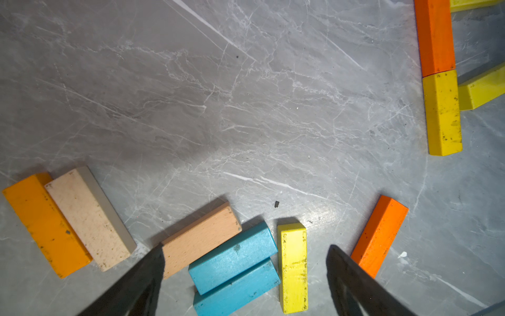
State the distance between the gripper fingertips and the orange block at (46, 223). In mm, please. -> Around 185 mm to the orange block at (46, 223).
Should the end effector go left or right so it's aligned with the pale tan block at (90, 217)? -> Left for the pale tan block at (90, 217).
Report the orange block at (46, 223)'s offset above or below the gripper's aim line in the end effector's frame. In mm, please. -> Move the gripper 31 mm down.
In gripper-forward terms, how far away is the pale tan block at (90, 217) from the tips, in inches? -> 2.2 in forward.
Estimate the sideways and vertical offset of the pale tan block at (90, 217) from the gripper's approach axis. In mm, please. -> It's 141 mm left and 30 mm down.
